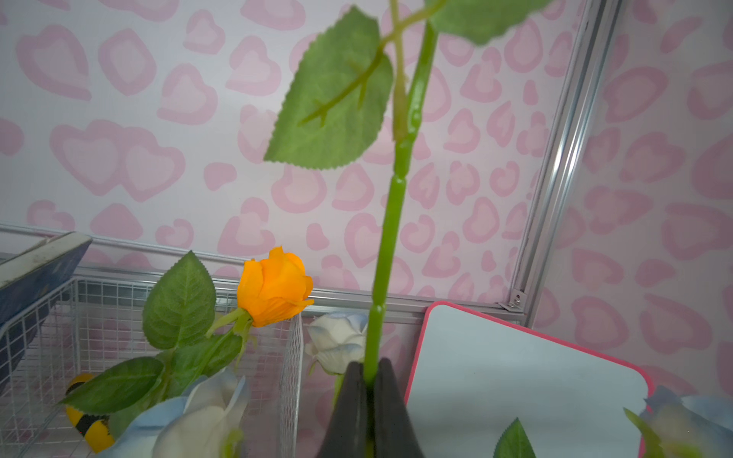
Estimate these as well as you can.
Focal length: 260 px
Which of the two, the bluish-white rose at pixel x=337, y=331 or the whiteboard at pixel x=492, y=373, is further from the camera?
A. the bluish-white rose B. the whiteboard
B. the whiteboard
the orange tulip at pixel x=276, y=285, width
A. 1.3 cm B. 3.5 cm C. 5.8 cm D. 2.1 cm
C. 5.8 cm
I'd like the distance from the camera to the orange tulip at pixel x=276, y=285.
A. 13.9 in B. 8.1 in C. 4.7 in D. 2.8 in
B. 8.1 in
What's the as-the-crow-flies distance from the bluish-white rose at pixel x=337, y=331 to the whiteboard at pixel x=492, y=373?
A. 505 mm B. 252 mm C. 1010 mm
B. 252 mm
